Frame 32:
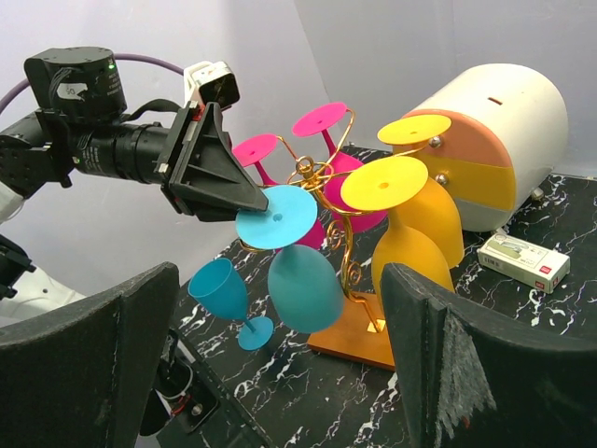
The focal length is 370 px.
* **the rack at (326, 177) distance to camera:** 40.0cm
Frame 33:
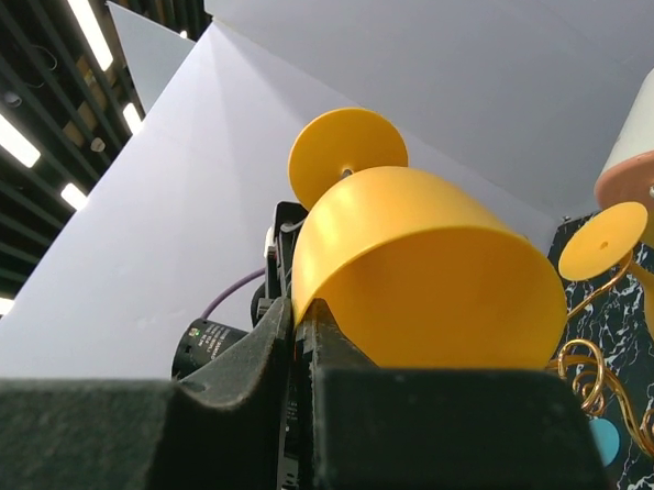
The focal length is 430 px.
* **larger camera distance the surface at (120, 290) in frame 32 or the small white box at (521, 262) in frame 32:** the small white box at (521, 262) in frame 32
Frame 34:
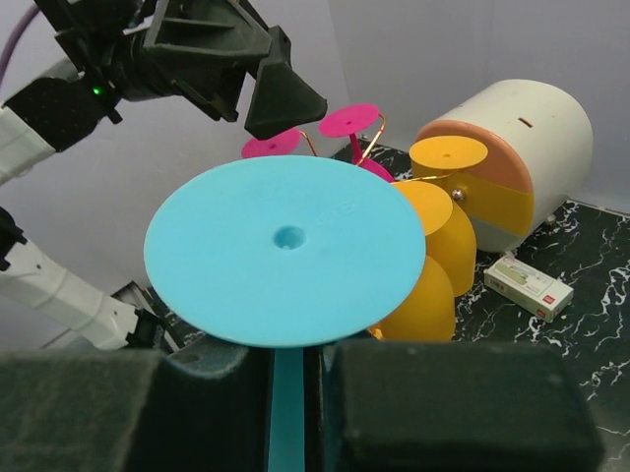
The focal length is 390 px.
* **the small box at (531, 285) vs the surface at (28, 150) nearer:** the surface at (28, 150)
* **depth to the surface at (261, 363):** 7.0cm
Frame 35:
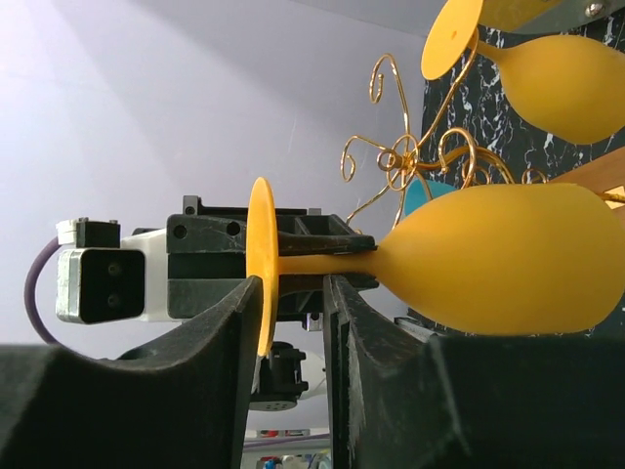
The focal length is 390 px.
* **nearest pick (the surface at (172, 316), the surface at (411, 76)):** the surface at (172, 316)
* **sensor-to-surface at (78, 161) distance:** 77.9cm
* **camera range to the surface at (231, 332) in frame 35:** 9.2cm
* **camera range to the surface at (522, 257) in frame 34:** 66.8cm
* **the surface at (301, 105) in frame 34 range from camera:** 28.5cm
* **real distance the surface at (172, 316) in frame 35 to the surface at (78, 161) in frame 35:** 71.8cm
